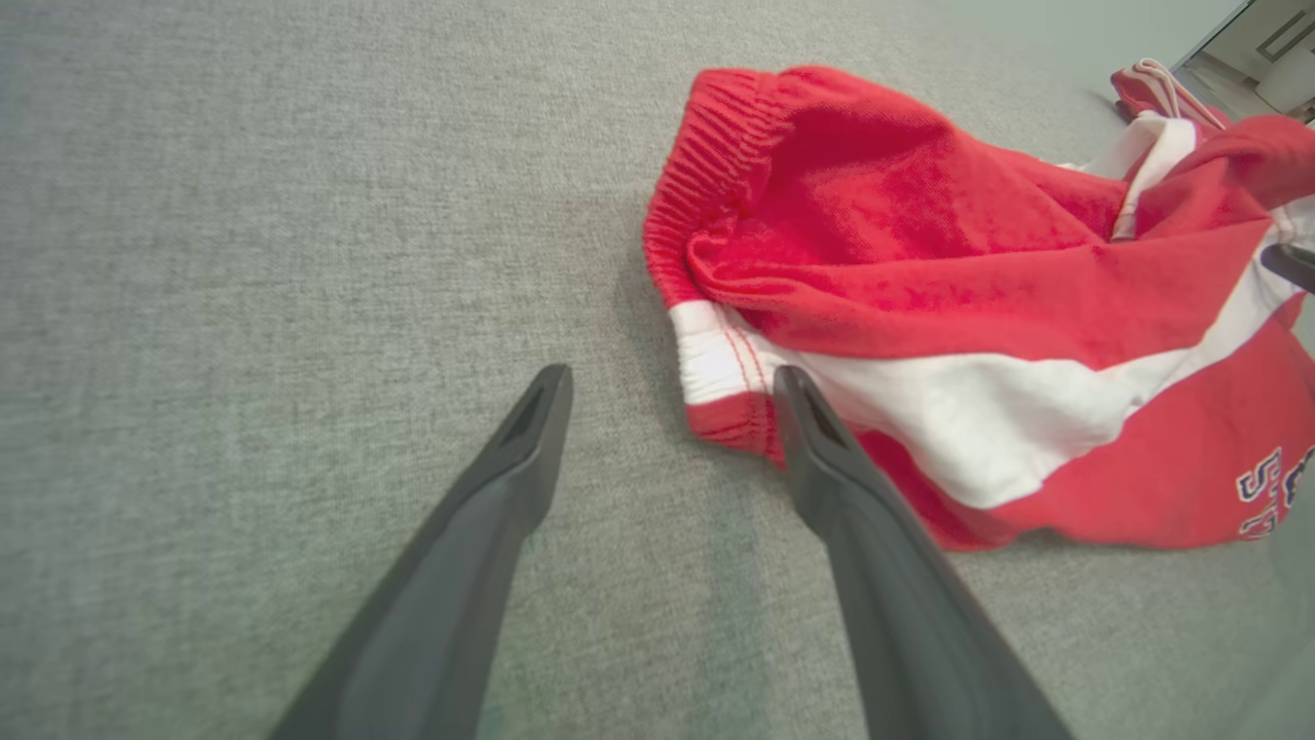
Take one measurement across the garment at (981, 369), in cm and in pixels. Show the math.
Real size ≈ 10.0 cm
Edges: (978, 141), (984, 550)
Size in the image = √((984 − 978)² + (550 − 141)²) = 409 px
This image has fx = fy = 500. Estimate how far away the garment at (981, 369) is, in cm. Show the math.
Depth = focal length × real size ÷ size in the image = 500 × 10.0 ÷ 409 = 12.2 cm
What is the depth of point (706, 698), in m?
0.09
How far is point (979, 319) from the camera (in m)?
0.11
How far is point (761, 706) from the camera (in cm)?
9.6
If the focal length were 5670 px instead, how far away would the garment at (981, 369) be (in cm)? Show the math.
Depth = focal length × real size ÷ size in the image = 5670 × 10.0 ÷ 409 = 138.6 cm
